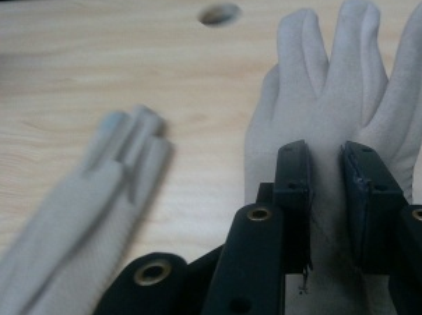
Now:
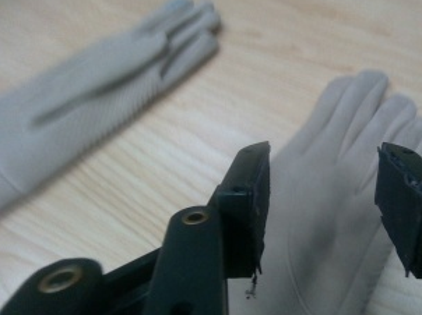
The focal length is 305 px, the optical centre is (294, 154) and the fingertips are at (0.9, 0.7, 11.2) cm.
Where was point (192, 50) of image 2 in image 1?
[150, 162]
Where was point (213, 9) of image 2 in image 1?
[149, 111]
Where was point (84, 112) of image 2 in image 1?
[69, 276]
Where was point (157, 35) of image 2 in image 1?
[108, 163]
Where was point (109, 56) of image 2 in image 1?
[71, 207]
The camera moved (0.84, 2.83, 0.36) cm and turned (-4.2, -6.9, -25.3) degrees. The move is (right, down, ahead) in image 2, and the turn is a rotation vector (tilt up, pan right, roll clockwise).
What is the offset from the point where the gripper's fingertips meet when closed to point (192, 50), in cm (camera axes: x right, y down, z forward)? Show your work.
In image 1: (150, 162)
Lens distortion: small
With the camera's turn undone = (150, 162) rotated by (4.2, 6.9, 25.3) degrees = (205, 88)
Shift in y = 88 − 50 = 38 px
Pixels from centre = 88 − 154 = -66 px
Depth = (focal length × move down − pixels from centre × move ahead) / shift = (305 × 2.83 − (-66) × 0.36) / 38 = (863.15 − (-23.76)) / 38 = 886.91 / 38 = 23.3 cm
Right of the camera = (x − centre x) × depth / focal length = (192 − 294) × 23.3 / 305 = -7.8 cm
Down from the camera = (y − centre y) × depth / focal length = (50 − 154) × 23.3 / 305 = -7.9 cm
Offset = (right, down, depth) − fingertips = (-7.8, -7.9, 23.3) − (0.9, 0.7, 11.2) = (-8.7, -8.6, 12.1) cm
Between the fingers? no
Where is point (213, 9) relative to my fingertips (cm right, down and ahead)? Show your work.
In image 1: (149, 111)
Lens distortion: small
With the camera's turn undone = (149, 111) rotated by (4.2, 6.9, 25.3) degrees = (224, 42)
Shift in y = 42 − 9 = 33 px
Pixels from centre = 42 − 154 = -112 px
Depth = (focal length × move down − pixels from centre × move ahead) / shift = (305 × 2.83 − (-112) × 0.36) / 33 = (863.15 − (-40.32)) / 33 = 903.47 / 33 = 27.4 cm
Right of the camera ≈ -7.4 cm
Down from the camera ≈ -13.2 cm
Offset = (right, down, depth) − fingertips = (-7.4, -13.2, 27.4) − (0.9, 0.7, 11.2) = (-8.3, -13.9, 16.2) cm
Between the fingers? no
